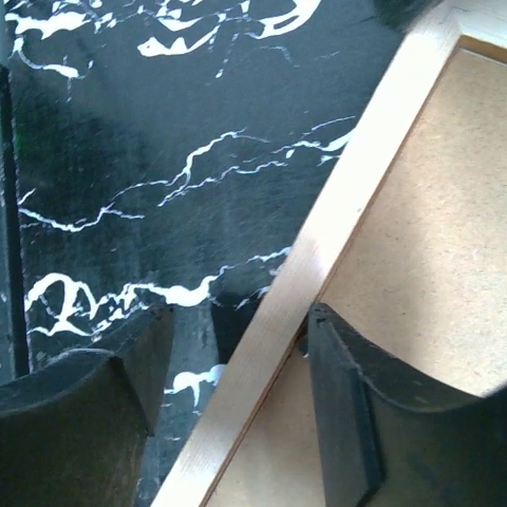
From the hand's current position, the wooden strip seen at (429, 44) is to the right.
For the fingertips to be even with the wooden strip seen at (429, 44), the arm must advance 0.060 m.
